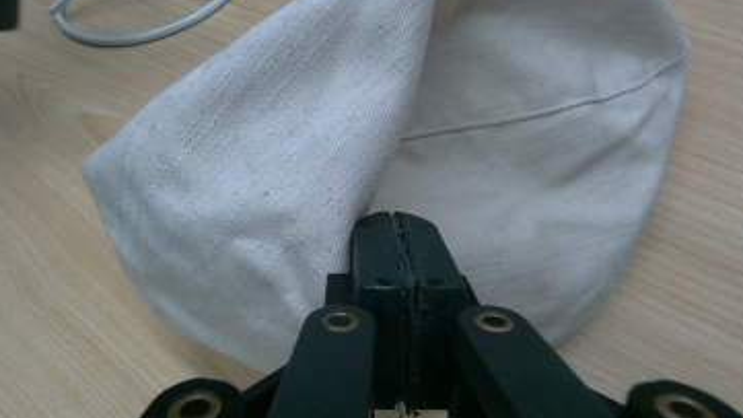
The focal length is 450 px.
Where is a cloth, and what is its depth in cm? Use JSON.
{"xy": [330, 147], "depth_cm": 11.6}
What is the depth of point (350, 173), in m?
0.113
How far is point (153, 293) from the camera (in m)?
0.148
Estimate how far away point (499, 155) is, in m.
0.198
